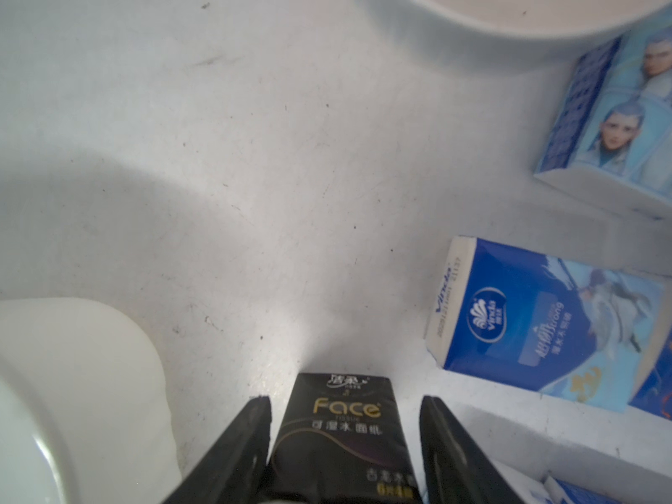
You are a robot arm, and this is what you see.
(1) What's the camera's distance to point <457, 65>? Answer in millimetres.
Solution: 122 mm
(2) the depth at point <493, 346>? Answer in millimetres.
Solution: 107 mm
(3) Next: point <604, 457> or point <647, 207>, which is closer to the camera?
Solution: Point <647, 207>
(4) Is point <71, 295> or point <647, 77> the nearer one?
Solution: Point <647, 77>
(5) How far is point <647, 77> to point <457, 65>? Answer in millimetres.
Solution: 65 mm
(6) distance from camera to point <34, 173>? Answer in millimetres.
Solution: 133 mm
